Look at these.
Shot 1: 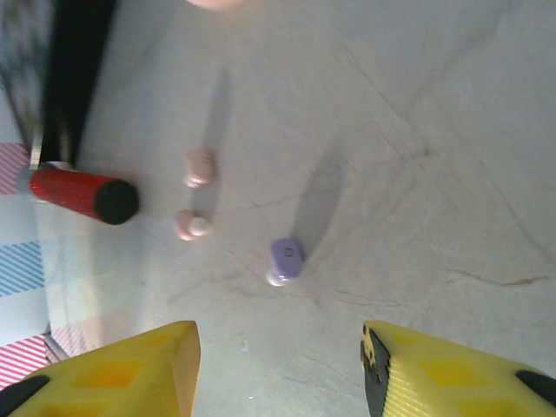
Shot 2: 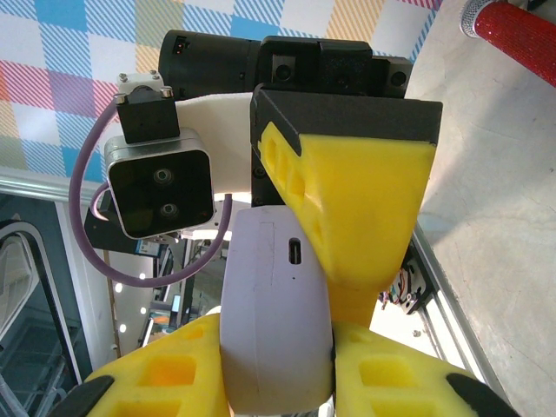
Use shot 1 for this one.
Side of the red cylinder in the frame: left.
